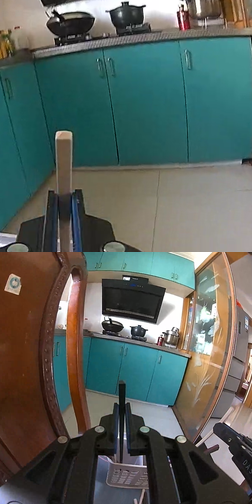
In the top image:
What is the depth value of the spot at pixel (45, 112) (meters)? No need to be exact. 1.6 meters or so.
Between the spot at pixel (104, 67) and the spot at pixel (214, 245), which is further from where the shot was taken? the spot at pixel (104, 67)
Range to the spot at pixel (22, 203) (meters)? No need to be exact. 1.2 meters from the camera.
i need the depth for the spot at pixel (107, 208)
(Unit: meters) No need to be exact. It's about 1.3 meters away.
I'm checking: the spot at pixel (25, 212) further than 2.4 meters from the camera? True or false? false
Let me know whether the spot at pixel (245, 229) is farther from the camera than 0.48 meters. True or false? true
Please estimate how far the spot at pixel (214, 245) lies from the spot at pixel (45, 112). (Unit: meters) No need to be exact. Somewhere around 1.2 meters.
